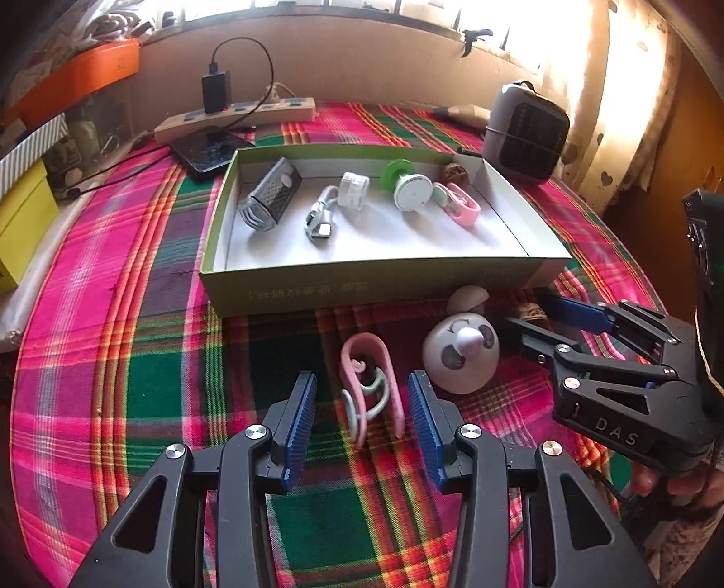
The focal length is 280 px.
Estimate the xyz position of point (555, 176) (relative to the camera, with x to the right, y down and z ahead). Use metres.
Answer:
(0.385, -0.261, 0.410)

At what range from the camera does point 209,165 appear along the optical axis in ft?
0.725

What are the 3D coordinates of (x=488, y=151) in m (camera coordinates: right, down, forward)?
(0.164, -0.204, 0.296)

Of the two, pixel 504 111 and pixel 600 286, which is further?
pixel 504 111

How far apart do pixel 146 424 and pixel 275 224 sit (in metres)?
0.146

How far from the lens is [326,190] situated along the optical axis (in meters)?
0.203

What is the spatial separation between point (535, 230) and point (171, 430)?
11.24 inches

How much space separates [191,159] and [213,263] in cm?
19.9

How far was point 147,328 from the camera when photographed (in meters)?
0.129

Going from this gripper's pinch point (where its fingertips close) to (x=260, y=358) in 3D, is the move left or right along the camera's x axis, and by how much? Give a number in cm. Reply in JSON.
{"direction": "left", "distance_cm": 5.0}

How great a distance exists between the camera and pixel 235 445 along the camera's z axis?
69mm

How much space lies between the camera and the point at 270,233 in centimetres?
18.1

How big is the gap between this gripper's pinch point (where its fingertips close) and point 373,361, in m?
0.011

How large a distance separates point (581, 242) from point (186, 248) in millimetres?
405

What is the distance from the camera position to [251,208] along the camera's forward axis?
0.540ft

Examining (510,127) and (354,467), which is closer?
(354,467)

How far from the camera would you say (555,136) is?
250mm

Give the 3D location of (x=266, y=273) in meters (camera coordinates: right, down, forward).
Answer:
(-0.043, -0.015, 0.119)

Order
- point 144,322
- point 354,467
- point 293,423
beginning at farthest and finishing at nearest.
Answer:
1. point 144,322
2. point 354,467
3. point 293,423

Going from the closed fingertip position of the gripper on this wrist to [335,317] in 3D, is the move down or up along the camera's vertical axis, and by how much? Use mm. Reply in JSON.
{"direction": "up", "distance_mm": 29}

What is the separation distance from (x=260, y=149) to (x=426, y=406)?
224 mm

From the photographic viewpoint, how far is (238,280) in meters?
0.118

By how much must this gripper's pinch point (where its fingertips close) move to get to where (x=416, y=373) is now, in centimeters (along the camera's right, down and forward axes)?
(2.3, -0.7, -1.8)

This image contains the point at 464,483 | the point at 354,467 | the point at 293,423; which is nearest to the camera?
the point at 464,483

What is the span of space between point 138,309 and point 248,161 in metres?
0.149

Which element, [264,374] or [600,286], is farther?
[600,286]

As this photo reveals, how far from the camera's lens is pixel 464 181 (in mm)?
234
